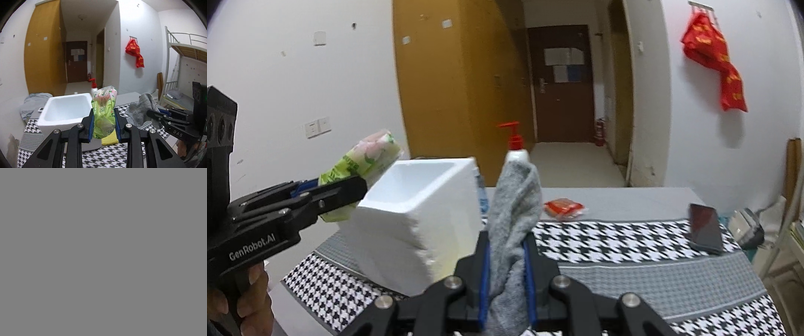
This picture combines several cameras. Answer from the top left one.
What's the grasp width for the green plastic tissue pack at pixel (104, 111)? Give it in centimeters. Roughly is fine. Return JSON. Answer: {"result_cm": 3}
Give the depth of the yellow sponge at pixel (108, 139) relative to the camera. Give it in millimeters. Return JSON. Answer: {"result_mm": 270}
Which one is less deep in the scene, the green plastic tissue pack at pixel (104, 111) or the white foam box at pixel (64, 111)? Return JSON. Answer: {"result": "green plastic tissue pack"}
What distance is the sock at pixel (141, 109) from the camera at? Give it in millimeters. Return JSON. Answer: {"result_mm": 183}
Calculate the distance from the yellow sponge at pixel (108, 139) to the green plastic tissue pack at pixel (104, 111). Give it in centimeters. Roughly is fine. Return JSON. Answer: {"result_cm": 23}
